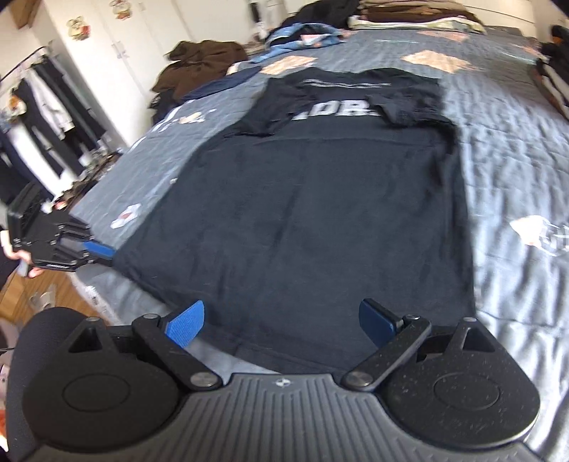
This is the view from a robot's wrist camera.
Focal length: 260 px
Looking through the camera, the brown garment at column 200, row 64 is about 111.2 cm away.
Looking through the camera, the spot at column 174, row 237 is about 37.0 cm away.
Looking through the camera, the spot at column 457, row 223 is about 24.5 cm away.
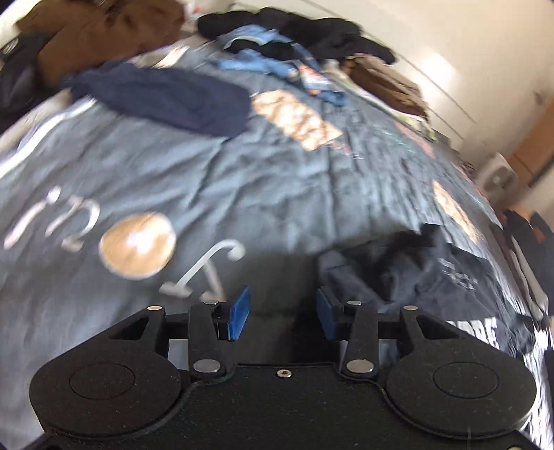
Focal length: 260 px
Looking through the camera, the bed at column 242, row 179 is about 28.7 cm away.
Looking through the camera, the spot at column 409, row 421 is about 3.8 cm away.
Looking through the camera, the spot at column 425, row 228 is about 34.4 cm away.
